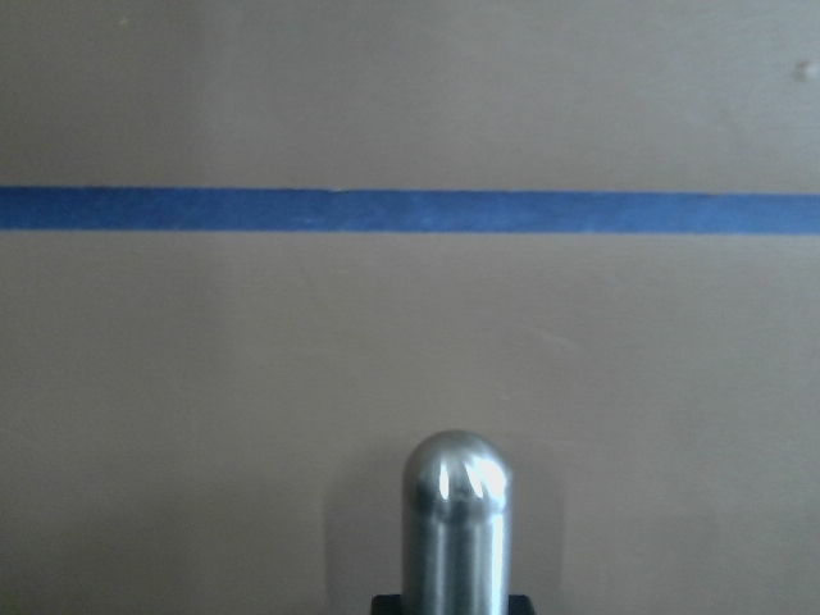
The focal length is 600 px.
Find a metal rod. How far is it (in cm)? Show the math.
Location: (456, 477)
Opposite edges: (402, 522), (509, 524)
Span in the image = √((509 − 402)² + (524 − 522)²) = 107 px
Actual span ≈ 2.8 cm
Distance from the camera = focal length × actual span / span in the image = 600 × 2.8 / 107 = 15.7 cm
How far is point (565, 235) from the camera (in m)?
0.14
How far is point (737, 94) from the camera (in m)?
0.14
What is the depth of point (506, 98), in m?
0.13
